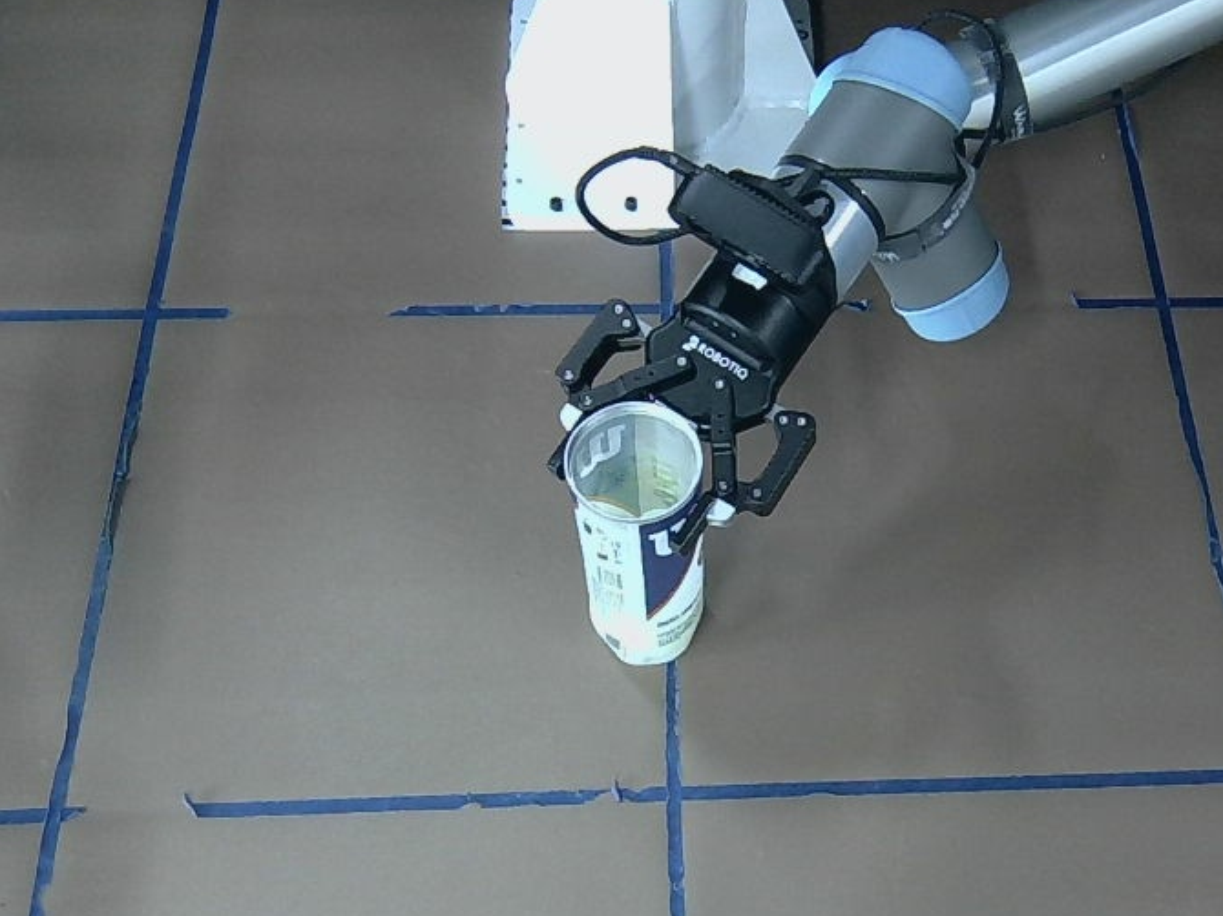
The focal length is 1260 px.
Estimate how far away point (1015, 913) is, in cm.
81.3
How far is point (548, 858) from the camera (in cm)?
81.4
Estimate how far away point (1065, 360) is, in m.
0.997
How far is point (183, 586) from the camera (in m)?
0.880
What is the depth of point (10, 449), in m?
0.920
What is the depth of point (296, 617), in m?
0.875
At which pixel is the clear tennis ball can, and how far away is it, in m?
(634, 468), 0.760 m
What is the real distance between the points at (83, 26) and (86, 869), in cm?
75.2
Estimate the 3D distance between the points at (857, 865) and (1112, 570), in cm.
29.6
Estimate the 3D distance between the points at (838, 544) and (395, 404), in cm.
35.1
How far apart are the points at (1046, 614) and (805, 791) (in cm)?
22.1
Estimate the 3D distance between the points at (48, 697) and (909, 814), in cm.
58.2
